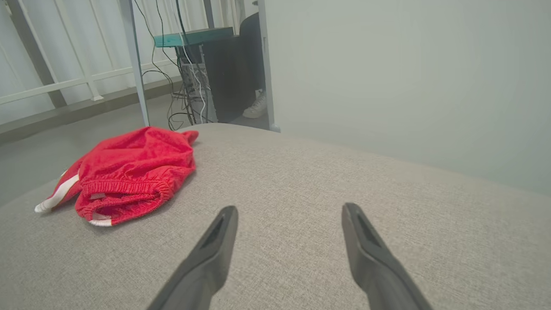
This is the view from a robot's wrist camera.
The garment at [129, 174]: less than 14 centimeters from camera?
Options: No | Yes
No

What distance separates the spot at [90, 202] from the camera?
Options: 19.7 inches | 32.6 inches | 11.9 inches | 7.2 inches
11.9 inches

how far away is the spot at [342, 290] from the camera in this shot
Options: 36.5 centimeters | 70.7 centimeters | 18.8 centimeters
18.8 centimeters

